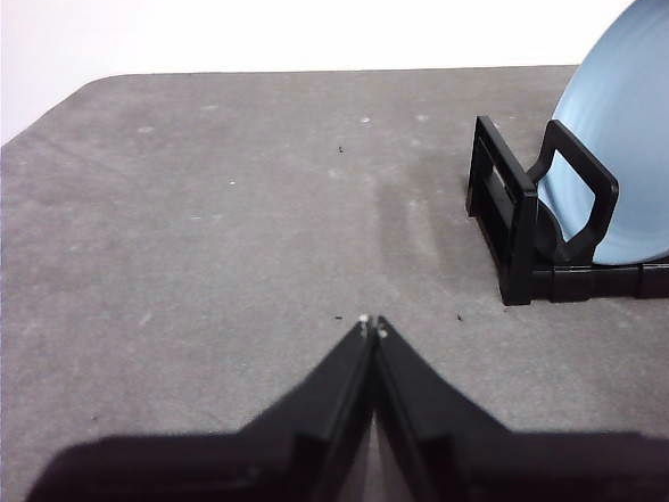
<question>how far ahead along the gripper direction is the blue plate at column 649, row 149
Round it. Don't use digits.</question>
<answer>twenty-three centimetres</answer>
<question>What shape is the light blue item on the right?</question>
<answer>It looks round, with a curved edge.</answer>
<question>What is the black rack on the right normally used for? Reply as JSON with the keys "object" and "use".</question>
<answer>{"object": "black rack", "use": "holding dishes upright for drying or storage"}</answer>
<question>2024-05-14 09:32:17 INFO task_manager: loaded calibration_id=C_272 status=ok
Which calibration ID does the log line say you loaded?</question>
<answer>C_272</answer>
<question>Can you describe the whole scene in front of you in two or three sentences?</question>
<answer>I see a mostly empty grey surface with a few small specks on it and a white background behind it. On the right, a black rack holds a light blue plate, partly cut off by the edge of the view. My dark gripper is blurry at the bottom.</answer>
